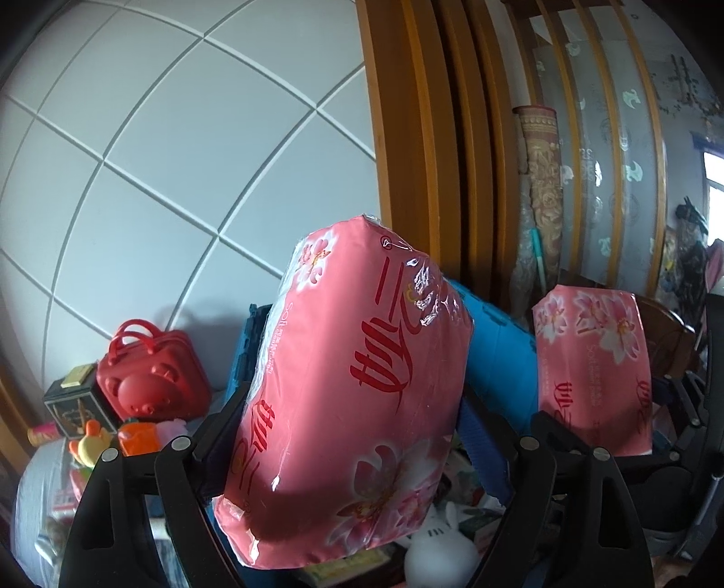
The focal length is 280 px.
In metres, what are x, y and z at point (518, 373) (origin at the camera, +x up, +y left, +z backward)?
(-0.092, -0.230, -0.343)

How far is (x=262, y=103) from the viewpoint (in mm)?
535

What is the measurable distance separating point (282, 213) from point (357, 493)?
69.6 centimetres

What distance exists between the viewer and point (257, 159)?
59.3cm

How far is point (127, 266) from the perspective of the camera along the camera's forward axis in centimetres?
54.1

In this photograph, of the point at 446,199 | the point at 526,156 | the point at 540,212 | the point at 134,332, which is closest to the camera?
the point at 134,332

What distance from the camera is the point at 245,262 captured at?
677 mm

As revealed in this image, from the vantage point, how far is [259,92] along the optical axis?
51.9cm

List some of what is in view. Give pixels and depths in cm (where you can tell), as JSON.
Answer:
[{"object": "dark box", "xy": [75, 406]}, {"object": "blue container", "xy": [497, 357], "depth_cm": 39.1}, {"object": "pink tissue pack", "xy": [357, 388], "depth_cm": 7.3}, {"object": "red bear case", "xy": [153, 380], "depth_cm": 51.0}]

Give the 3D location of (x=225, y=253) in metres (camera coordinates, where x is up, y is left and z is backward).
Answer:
(0.140, 0.336, -0.646)

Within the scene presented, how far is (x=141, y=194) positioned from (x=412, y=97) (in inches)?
28.83

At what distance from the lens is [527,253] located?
871 millimetres

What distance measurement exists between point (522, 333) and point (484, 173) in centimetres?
57.0

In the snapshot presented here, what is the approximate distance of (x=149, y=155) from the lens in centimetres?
46.7

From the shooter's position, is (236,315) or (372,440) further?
(236,315)

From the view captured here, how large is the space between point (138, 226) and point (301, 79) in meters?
0.567

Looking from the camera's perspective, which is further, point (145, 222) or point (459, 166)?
point (459, 166)

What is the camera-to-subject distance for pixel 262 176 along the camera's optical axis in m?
0.614
